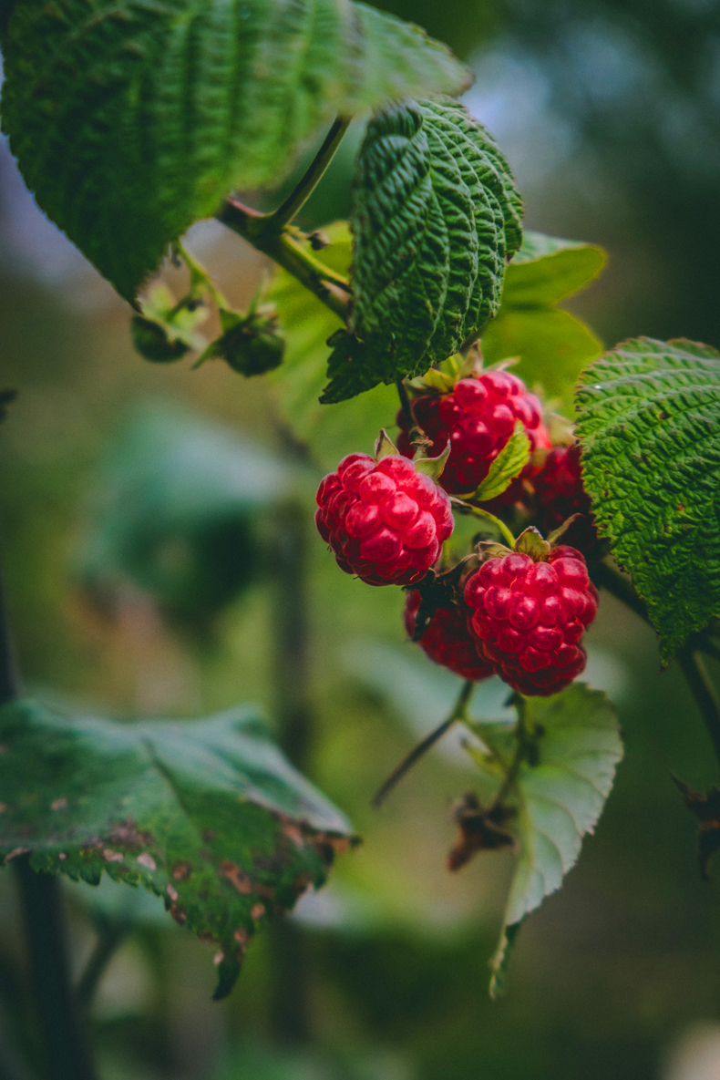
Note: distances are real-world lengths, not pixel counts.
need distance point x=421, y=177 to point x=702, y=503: 2.1 inches
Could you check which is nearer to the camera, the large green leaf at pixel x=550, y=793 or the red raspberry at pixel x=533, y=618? Going with the red raspberry.
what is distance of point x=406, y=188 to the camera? It's about 3.9 inches away.
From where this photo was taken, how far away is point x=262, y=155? Roughly 3.3 inches from the viewpoint.
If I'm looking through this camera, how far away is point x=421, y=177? About 4.0 inches.
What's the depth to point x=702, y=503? Close to 4.2 inches.
